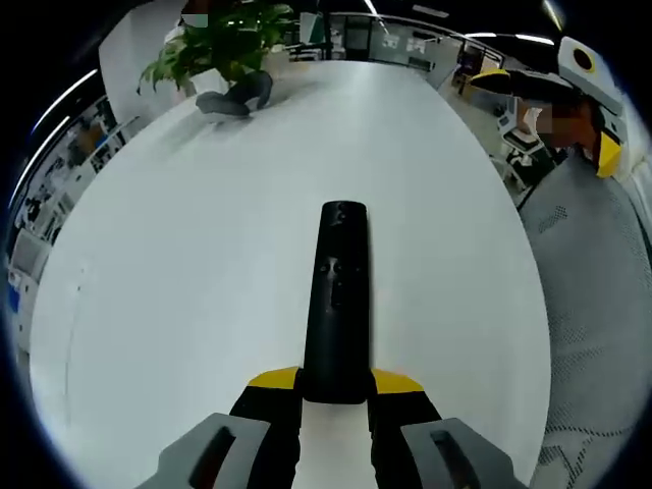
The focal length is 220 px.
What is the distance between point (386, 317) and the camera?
140 mm

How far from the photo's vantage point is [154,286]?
0.146 m

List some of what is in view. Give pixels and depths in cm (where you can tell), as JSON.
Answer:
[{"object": "long black remote control", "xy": [336, 301], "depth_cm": 11.8}, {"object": "grey mesh chair", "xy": [601, 295]}, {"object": "white table", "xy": [183, 264], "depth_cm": 15.9}]

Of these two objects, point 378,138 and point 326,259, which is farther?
point 378,138

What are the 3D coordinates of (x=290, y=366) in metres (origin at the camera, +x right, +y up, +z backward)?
(-0.029, -0.066, -0.123)

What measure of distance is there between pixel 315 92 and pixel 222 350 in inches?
21.46

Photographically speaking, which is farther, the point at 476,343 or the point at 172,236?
the point at 172,236

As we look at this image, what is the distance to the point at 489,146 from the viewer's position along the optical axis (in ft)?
6.254

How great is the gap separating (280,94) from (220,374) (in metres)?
0.574

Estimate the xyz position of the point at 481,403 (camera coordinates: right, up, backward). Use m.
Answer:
(0.104, -0.102, -0.103)

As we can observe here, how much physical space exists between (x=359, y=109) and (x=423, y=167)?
20.5cm

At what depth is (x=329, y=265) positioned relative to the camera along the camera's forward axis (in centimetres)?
12.9

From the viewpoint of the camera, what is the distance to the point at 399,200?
0.647 ft

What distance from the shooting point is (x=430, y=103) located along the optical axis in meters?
0.398

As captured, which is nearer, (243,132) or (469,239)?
(469,239)

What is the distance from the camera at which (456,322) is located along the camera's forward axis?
136 mm

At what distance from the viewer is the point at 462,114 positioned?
2.420 m

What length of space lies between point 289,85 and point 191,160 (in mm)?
426
